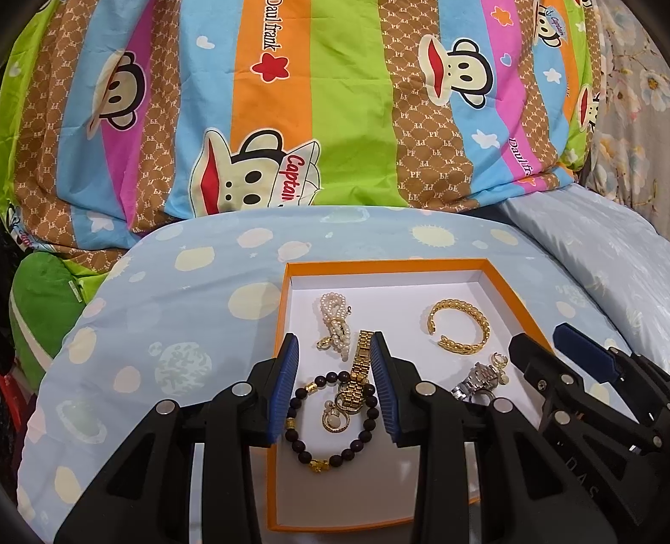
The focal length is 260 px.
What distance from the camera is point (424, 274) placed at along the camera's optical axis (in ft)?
0.809

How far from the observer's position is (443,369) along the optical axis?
0.177 metres

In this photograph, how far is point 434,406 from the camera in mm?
66

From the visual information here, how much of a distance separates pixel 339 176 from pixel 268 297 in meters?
0.258

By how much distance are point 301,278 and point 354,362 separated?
0.097 m

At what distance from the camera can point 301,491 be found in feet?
0.358

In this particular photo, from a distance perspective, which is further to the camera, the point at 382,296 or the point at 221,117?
the point at 221,117

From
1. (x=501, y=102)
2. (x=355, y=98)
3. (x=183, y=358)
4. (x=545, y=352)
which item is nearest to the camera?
(x=545, y=352)

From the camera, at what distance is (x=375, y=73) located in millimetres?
377

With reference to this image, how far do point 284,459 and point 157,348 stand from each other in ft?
0.459

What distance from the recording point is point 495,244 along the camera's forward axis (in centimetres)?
33.3

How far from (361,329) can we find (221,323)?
4.66 inches

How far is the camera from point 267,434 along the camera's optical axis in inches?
2.50

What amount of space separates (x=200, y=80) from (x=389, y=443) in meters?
0.515

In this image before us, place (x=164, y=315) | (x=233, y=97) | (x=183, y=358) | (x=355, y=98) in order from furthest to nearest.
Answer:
(x=355, y=98) → (x=233, y=97) → (x=164, y=315) → (x=183, y=358)

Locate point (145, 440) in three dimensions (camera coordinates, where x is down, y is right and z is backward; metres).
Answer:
(0.048, -0.054, -0.048)

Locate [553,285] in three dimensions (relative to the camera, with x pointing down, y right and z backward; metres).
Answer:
(0.018, 0.288, -0.257)

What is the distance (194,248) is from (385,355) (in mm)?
288

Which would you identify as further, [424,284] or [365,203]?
[365,203]

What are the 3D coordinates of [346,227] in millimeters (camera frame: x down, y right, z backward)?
(-59, 15, -345)

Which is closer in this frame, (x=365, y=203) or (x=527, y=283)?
(x=527, y=283)

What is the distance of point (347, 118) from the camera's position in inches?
15.07

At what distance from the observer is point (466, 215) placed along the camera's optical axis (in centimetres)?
40.0
